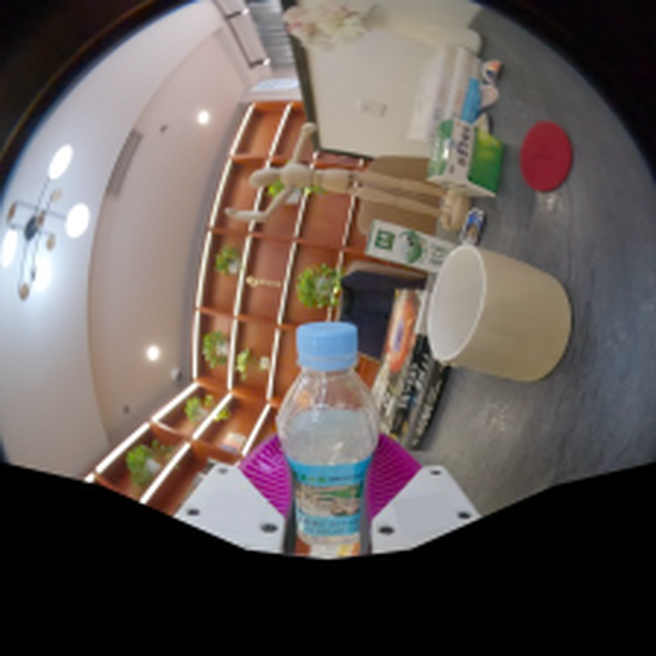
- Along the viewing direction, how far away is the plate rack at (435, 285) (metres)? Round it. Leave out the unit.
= plate rack not visible
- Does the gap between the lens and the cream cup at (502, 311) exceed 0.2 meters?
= no
